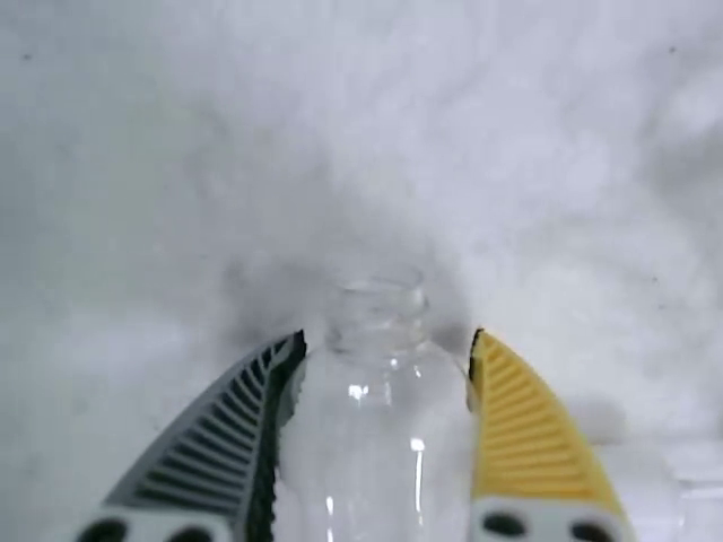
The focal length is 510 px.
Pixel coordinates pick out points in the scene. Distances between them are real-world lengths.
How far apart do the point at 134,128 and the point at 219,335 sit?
5.2 cm

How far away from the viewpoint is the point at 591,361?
0.128 meters

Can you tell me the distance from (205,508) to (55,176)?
0.278ft

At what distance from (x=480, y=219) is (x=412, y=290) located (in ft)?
0.076

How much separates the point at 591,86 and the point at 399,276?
59mm

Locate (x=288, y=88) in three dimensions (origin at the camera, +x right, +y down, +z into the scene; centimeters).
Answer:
(-1.6, -4.1, 11.2)

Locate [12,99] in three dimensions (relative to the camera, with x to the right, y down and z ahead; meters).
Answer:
(-0.078, -0.039, 0.113)

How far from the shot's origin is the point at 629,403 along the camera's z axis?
131mm

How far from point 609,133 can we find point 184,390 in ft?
0.391

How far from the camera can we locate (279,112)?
11.3cm

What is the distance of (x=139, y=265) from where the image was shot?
124 millimetres

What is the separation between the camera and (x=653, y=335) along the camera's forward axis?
0.126m

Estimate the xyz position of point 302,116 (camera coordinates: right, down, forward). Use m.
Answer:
(-0.014, -0.035, 0.113)

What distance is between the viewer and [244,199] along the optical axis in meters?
0.119

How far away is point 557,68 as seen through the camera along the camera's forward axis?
0.109 metres

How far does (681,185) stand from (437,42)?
64mm

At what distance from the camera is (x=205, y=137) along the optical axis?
115 millimetres

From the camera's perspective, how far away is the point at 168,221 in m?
0.120
